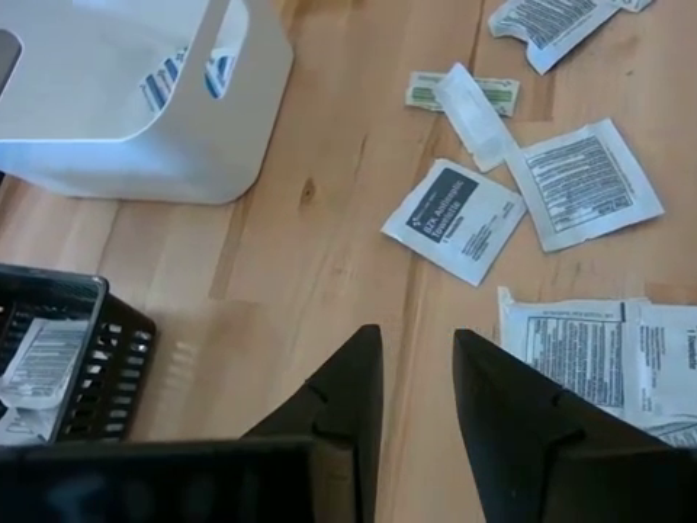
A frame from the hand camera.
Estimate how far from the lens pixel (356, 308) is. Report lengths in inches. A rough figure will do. 9 in
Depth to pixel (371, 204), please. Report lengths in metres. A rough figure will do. 0.25 m
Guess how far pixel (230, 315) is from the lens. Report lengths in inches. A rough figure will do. 10 in
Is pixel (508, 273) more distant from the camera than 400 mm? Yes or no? no
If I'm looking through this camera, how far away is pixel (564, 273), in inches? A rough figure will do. 8 in
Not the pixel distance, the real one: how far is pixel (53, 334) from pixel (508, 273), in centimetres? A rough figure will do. 27 cm
